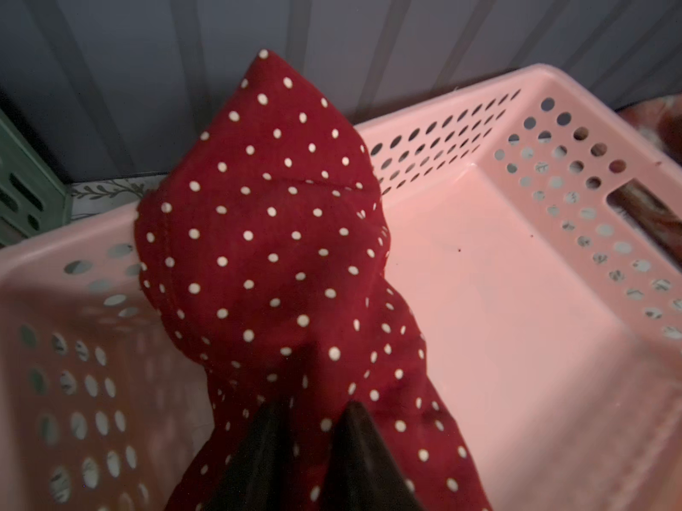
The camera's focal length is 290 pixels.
> Before grasping the polka-dot skirt near column 274, row 248, should you move the gripper right? Format: JSON
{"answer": false}
> Along the gripper's forward direction, how far do the fingertips have left to the polka-dot skirt near column 274, row 248? Answer in centimetres. Format: JSON
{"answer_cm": 2.1}
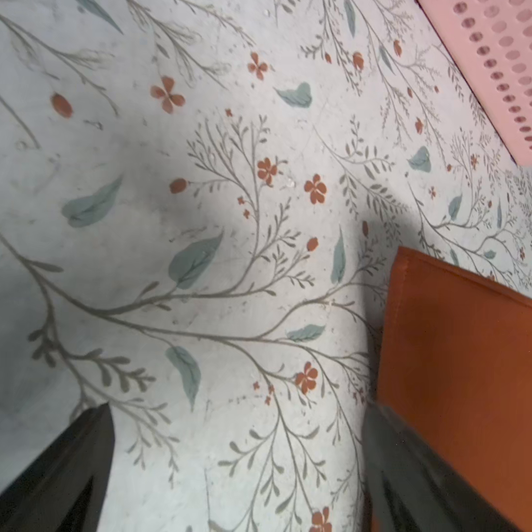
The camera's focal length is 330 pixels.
> Before grasping the skirt near column 491, row 376, should you move the gripper right? Format: JSON
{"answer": true}
> Along the gripper's forward direction, how far do the fingertips have left to the skirt near column 491, row 376? Answer in centimetres. Format: JSON
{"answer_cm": 4.6}
